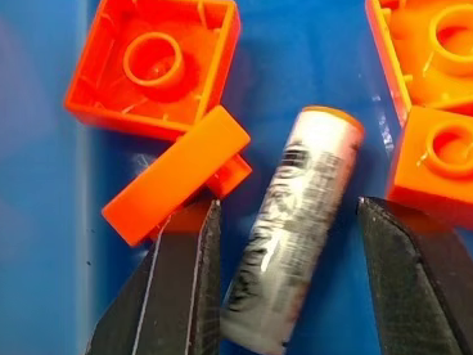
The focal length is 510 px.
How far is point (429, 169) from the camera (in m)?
0.091
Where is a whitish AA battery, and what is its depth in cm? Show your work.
Pixel: (303, 196)
Opposite edges: (247, 347), (335, 109)
Apparent size = √((335 − 247)² + (347 − 109)²) = 254 px
Physical size ≈ 5.0 cm
Depth = focal length × physical size ÷ apparent size = 510 × 5.0 ÷ 254 = 10.0 cm
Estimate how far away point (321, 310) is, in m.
0.103
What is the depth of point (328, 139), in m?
0.103
